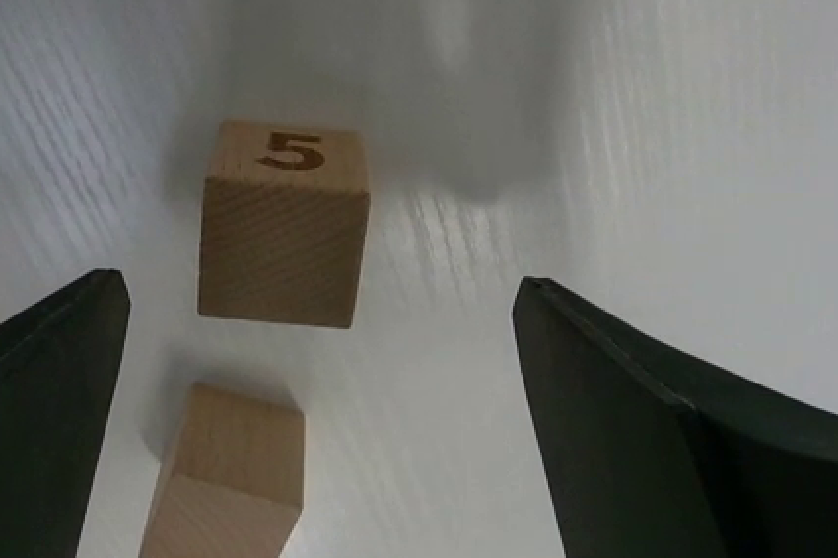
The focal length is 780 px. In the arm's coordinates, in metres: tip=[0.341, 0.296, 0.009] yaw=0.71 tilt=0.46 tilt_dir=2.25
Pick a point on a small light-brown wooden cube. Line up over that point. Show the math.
Small light-brown wooden cube: pixel (284, 188)
Where the gripper would land: (313, 299)
Offset right in the picture ≈ -0.005 m
Offset up in the picture ≈ 0.024 m
Picture right, in the arm's axes = (cos(yaw), sin(yaw)) = (cos(0.71), sin(0.71)) = (0.758, 0.652)
Picture up, in the arm's axes = (-sin(yaw), cos(yaw)) = (-0.652, 0.758)
Move = offset right × picture right + offset up × picture up = -0.005 × (0.758, 0.652) + 0.024 × (-0.652, 0.758) = (-0.019, 0.015) m
Goal = tip + move = (0.341, 0.296) + (-0.019, 0.015) = (0.322, 0.311) m
Length of the move = √((-0.019)² + 0.015²) = 0.024 m
Already lined up (within 0.02 m)? 0.024 ≥ 0.02, so no
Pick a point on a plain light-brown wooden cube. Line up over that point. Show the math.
Plain light-brown wooden cube: pixel (227, 501)
Where the gripper would land: (313, 299)
Offset right in the picture ≈ -0.019 m
Offset up in the picture ≈ -0.052 m
Picture right, in the arm's axes = (cos(yaw), sin(yaw)) = (cos(0.71), sin(0.71)) = (0.758, 0.652)
Picture up, in the arm's axes = (-sin(yaw), cos(yaw)) = (-0.652, 0.758)
Move = offset right × picture right + offset up × picture up = -0.019 × (0.758, 0.652) + (-0.052) × (-0.652, 0.758) = (0.020, -0.052) m
Goal = tip + move = (0.341, 0.296) + (0.020, -0.052) = (0.361, 0.244) m
Length of the move = √(0.020² + (-0.052)²) = 0.056 m
Already lined up (within 0.02 m)? 0.056 ≥ 0.02, so no
